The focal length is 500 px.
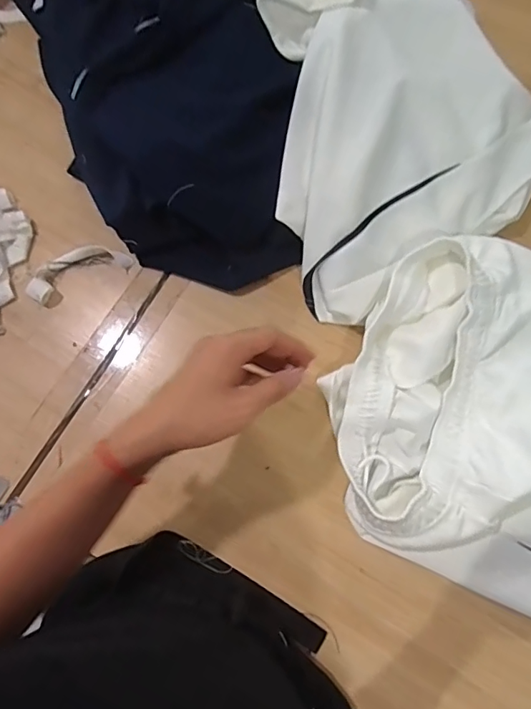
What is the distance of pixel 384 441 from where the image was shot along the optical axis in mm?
531

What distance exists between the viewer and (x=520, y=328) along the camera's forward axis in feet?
1.79

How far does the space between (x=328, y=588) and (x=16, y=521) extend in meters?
0.32

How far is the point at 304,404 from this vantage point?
0.56 metres

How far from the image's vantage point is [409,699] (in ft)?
1.62

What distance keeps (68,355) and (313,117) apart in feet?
1.24

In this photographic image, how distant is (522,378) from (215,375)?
345mm

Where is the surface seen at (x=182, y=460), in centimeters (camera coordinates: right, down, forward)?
(-9.1, 11.7, 54.7)

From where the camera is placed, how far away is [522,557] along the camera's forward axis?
507 mm

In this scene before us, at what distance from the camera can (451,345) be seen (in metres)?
0.53

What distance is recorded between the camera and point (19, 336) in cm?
59.1

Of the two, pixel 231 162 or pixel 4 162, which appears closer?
pixel 231 162

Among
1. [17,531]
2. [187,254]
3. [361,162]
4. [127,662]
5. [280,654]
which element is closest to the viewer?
[127,662]

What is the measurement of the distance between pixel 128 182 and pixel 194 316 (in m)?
0.17

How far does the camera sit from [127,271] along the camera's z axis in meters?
0.60

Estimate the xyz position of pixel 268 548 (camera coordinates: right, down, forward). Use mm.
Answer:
(3, 206, 525)

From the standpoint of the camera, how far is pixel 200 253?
1.905 ft

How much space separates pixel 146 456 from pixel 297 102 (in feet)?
1.25

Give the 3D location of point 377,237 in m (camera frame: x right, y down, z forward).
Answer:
(0.122, -0.128, 0.541)

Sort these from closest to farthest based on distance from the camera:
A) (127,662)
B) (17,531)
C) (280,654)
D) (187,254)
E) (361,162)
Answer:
(127,662) < (17,531) < (280,654) < (361,162) < (187,254)

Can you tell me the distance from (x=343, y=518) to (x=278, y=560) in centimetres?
8.2

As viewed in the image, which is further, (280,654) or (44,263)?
(44,263)

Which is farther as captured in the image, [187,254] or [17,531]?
[187,254]
